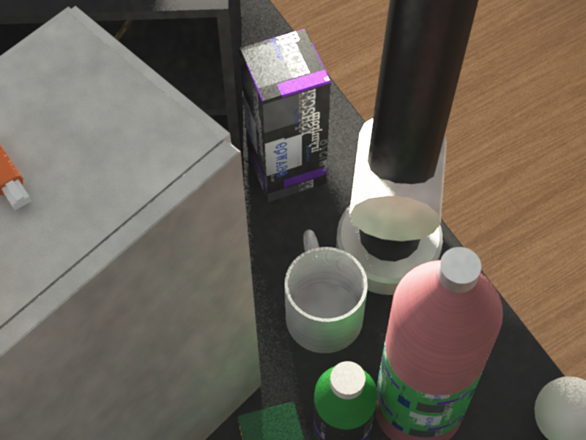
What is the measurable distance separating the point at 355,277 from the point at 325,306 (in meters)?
0.056

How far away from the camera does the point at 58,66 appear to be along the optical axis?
70.7 centimetres

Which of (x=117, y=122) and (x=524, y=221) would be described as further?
(x=524, y=221)

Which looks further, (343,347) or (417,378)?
(343,347)

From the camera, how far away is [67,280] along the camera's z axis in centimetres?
62.9

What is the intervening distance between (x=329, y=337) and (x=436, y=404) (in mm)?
162

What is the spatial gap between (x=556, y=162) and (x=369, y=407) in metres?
1.146

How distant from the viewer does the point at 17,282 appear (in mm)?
628

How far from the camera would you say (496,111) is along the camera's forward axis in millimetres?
2018

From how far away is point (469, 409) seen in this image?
103.7cm

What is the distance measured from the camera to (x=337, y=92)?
1226 mm

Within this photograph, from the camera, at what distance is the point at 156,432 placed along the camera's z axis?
0.897 meters

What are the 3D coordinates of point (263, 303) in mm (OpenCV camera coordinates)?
(-31, 87, 1094)

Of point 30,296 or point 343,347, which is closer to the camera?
point 30,296

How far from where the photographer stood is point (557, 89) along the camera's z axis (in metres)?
2.044

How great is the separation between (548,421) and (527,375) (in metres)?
0.081

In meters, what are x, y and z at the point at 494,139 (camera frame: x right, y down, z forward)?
(0.383, -0.152, 1.987)
